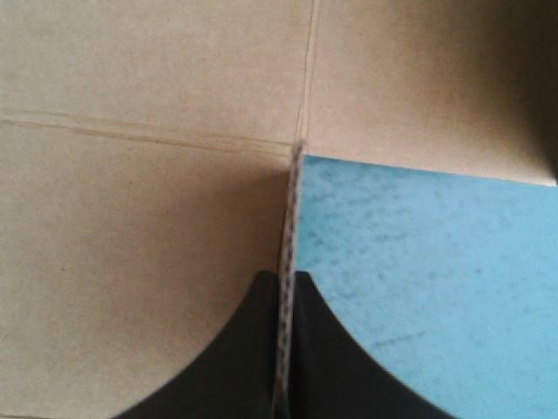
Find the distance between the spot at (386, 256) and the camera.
about 7.6in
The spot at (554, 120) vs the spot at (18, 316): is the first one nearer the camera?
no
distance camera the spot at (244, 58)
about 6.9in
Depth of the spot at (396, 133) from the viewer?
about 7.4in
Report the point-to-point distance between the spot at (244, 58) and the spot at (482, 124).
about 4.3in
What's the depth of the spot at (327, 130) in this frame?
about 7.2in
